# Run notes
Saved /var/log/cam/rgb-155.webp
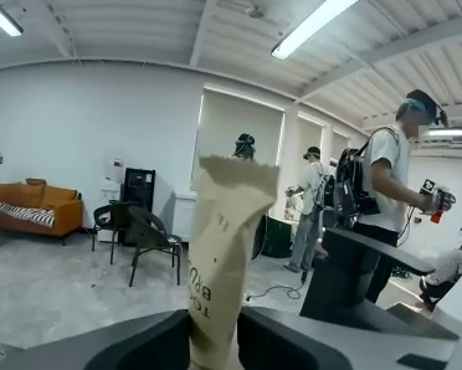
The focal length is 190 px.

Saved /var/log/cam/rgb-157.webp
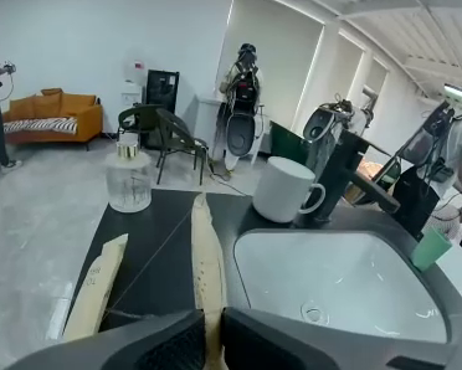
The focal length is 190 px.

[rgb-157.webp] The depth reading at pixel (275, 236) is 1 foot.
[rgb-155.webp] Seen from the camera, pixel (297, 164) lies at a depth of 12 feet.
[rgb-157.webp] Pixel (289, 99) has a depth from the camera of 10 feet.
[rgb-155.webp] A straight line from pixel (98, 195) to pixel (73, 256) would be 3 feet long.
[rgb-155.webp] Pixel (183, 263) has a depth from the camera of 6 feet.
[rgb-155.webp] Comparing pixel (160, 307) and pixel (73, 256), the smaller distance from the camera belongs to pixel (160, 307).
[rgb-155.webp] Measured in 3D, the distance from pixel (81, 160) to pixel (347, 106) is 15 feet.
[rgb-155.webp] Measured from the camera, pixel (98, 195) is 8 feet away.
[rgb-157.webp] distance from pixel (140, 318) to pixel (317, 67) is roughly 13 feet
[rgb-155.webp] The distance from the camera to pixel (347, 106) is 11 feet.
